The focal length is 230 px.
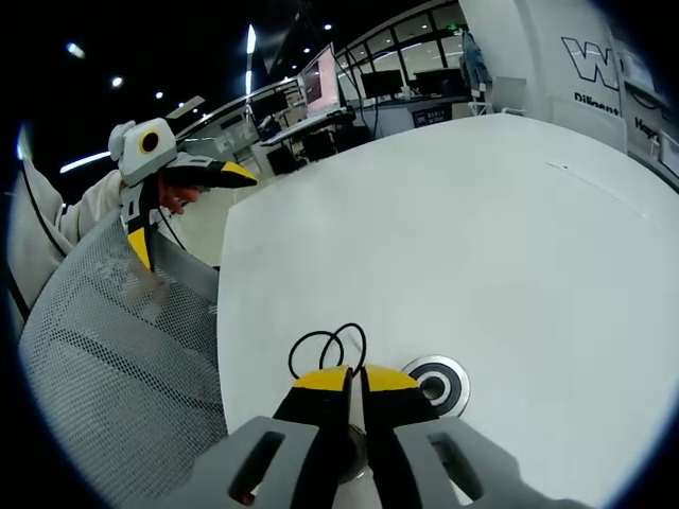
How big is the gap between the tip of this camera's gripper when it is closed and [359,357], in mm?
17

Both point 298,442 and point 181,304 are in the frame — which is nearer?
point 298,442

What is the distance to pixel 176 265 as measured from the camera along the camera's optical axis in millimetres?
227

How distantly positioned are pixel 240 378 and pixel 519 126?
35.53 inches

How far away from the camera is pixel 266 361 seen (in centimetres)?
15.8

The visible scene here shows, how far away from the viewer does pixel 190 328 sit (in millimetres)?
196

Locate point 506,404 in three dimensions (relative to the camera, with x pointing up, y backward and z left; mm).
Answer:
(-82, -85, -90)

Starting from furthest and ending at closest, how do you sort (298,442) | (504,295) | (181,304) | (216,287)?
(216,287) > (181,304) > (504,295) > (298,442)

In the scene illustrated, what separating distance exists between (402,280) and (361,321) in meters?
0.049

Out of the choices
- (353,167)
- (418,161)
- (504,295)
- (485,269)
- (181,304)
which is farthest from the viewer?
(353,167)

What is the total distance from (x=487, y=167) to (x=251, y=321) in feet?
1.293

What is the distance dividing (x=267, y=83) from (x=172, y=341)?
19.410 feet

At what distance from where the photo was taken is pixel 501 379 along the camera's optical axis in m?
0.098

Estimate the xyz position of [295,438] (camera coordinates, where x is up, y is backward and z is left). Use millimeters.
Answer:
(-48, -46, 15)

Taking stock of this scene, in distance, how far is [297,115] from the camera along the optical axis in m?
3.698

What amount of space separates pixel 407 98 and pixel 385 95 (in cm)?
35.9

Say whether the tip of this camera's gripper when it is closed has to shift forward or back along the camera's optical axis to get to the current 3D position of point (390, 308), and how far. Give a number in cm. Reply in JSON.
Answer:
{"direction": "forward", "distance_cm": 4.0}

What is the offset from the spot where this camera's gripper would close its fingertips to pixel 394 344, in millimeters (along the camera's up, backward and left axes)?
(6, -17, -26)

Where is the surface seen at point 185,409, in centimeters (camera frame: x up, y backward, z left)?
(-13.4, -12.6, 14.8)

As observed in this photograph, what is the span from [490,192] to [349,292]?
0.726 feet

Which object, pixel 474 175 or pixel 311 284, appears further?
pixel 474 175

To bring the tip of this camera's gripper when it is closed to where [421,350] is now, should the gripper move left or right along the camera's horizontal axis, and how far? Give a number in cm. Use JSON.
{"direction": "right", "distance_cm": 4.2}

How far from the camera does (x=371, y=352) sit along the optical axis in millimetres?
142

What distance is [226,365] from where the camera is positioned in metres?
0.162

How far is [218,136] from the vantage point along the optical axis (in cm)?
409.7

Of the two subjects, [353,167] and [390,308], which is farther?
[353,167]

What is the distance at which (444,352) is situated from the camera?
126mm
